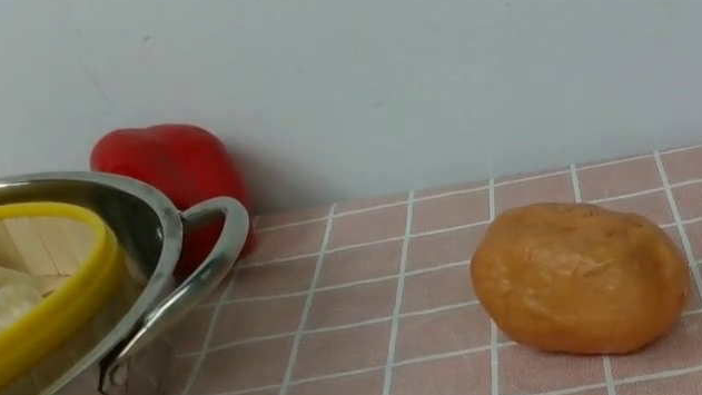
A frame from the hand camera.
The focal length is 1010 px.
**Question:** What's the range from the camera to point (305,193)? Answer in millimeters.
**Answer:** 568 mm

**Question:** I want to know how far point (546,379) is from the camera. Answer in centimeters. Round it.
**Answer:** 37 cm

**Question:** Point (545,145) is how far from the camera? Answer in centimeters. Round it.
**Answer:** 53 cm

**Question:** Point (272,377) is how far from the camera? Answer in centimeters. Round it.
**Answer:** 42 cm

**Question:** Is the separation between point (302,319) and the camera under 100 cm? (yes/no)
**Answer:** Yes

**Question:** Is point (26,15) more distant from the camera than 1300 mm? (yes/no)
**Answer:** No

